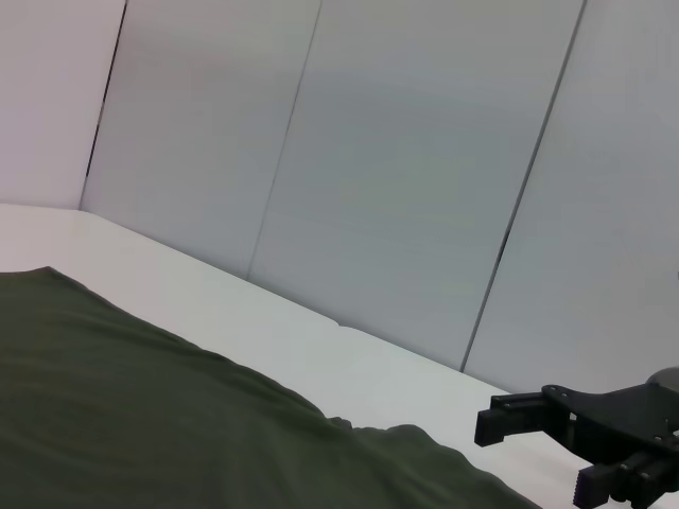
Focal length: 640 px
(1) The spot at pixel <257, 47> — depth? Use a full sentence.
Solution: The camera is separated from the spot at pixel <257, 47> by 41.4 in.
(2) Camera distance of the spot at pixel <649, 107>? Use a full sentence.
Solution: The distance between the camera and the spot at pixel <649, 107> comes out to 31.2 in.
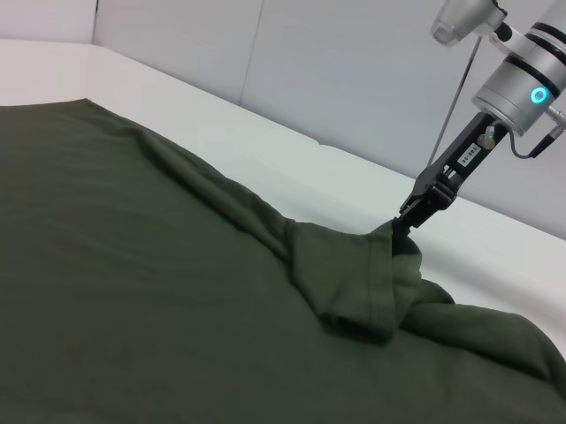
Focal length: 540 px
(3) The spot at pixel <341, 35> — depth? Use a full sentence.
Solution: The camera is separated from the spot at pixel <341, 35> by 36.4 in.
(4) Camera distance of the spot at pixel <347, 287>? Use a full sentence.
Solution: The distance between the camera and the spot at pixel <347, 287> comes out to 19.2 in.
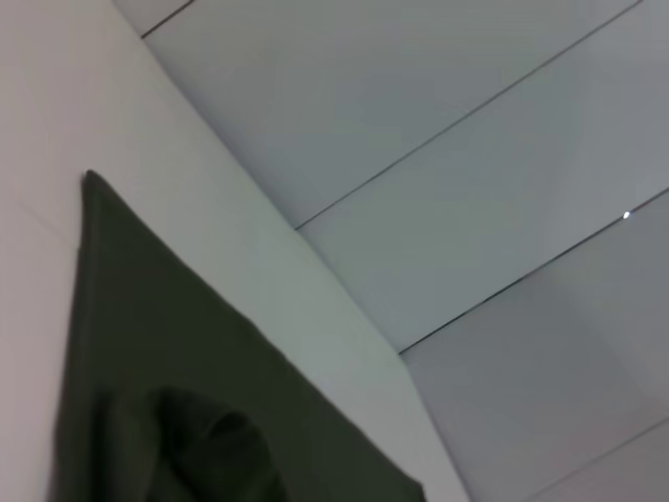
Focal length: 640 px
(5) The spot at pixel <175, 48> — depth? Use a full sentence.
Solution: The camera is separated from the spot at pixel <175, 48> by 35.8 in.
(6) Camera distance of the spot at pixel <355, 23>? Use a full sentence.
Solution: The distance between the camera and the spot at pixel <355, 23> comes out to 37.0 in.
